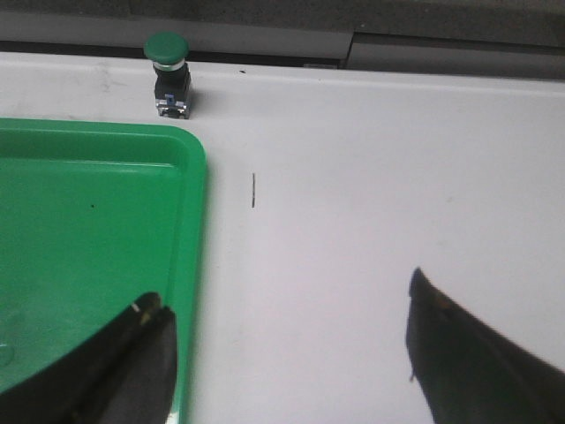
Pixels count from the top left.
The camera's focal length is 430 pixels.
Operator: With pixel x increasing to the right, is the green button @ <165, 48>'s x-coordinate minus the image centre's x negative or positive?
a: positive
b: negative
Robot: b
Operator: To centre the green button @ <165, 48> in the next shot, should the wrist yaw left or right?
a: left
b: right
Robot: a
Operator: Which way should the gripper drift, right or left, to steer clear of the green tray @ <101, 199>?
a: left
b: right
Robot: b
